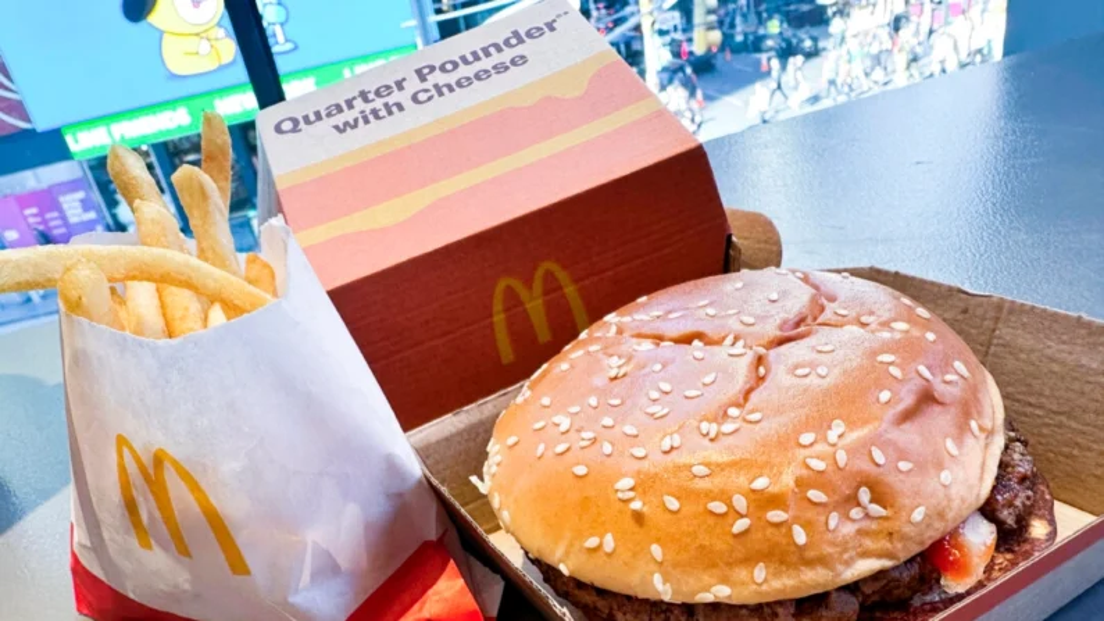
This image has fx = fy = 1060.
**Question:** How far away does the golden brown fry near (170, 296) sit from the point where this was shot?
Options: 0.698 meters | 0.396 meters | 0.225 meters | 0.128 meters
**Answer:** 0.225 meters

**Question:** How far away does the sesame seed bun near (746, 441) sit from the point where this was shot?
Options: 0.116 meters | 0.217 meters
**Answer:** 0.217 meters

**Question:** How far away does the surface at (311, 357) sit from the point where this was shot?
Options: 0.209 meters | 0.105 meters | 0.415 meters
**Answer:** 0.209 meters

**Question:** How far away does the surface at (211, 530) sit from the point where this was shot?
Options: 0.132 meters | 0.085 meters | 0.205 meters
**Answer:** 0.205 meters

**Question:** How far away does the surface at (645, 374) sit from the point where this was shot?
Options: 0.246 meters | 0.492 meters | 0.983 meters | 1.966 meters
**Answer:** 0.246 meters

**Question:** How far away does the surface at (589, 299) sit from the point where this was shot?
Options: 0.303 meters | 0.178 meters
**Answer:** 0.303 meters

